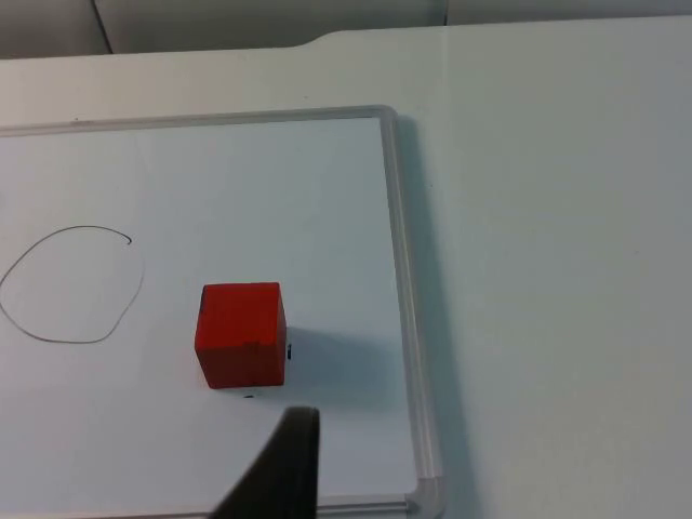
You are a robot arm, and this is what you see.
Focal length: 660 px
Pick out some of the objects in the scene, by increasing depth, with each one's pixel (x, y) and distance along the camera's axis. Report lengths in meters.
red cube: [240, 338], 0.397 m
whiteboard: [127, 422], 0.424 m

